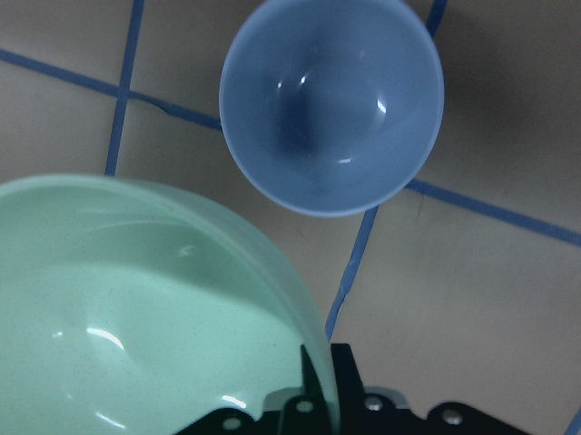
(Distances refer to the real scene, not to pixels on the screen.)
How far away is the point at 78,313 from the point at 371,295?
0.851ft

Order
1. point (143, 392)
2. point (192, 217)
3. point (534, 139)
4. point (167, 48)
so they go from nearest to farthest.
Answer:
point (192, 217), point (143, 392), point (534, 139), point (167, 48)

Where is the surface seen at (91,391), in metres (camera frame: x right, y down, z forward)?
(-0.085, 0.073, 0.178)

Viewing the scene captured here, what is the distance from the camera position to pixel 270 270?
0.159 metres

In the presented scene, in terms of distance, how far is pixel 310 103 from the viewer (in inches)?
13.30

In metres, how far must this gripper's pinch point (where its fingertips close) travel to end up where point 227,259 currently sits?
0.058

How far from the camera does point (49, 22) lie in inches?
14.51

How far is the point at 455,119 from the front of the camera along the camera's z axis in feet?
1.098

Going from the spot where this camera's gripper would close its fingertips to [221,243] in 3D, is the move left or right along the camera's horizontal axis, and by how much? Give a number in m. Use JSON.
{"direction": "left", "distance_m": 0.040}

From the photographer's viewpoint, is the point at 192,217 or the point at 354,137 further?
the point at 354,137

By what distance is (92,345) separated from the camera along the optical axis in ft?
0.585

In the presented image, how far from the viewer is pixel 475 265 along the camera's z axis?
357 millimetres

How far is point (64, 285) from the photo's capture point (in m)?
0.173

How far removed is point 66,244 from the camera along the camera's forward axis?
167mm

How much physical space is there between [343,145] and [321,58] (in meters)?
0.069

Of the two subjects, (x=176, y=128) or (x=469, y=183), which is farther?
(x=176, y=128)

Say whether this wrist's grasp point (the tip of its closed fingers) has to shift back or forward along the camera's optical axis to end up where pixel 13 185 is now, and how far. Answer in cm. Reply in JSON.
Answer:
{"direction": "back", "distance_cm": 1.8}

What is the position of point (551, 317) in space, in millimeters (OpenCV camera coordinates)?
(220, 84, 357)

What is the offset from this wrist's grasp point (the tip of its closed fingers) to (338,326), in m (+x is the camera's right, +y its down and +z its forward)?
(0.029, 0.042, 0.229)

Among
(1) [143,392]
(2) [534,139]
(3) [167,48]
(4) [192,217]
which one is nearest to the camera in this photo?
(4) [192,217]

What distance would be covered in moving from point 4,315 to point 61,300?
0.066ft

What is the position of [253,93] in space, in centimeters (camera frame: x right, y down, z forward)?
(-2.9, -9.4, 31.5)

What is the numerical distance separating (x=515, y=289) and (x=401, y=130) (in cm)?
17.2

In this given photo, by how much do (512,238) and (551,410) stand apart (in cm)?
16.6

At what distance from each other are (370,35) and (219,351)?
0.240 metres

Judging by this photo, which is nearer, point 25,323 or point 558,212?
point 25,323

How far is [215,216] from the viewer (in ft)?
0.547
